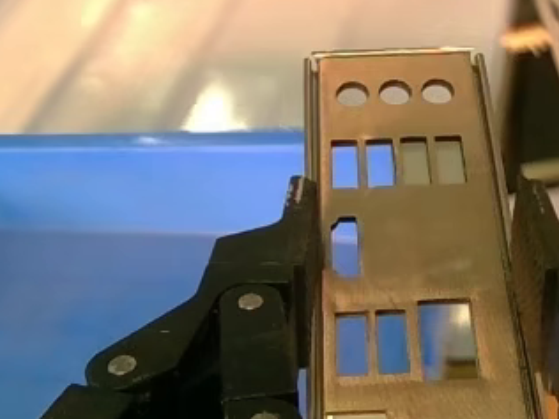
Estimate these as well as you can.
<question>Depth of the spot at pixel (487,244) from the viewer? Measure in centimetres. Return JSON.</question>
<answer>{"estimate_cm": 15.0}</answer>
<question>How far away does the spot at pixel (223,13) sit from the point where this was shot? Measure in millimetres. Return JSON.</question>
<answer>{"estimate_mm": 614}</answer>
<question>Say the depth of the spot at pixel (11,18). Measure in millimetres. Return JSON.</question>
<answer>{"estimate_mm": 802}</answer>
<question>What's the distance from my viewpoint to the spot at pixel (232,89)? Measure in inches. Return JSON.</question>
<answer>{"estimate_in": 21.0}</answer>
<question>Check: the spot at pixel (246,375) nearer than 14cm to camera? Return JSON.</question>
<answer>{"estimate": true}</answer>
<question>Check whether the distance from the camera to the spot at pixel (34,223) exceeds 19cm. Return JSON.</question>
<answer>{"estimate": true}</answer>
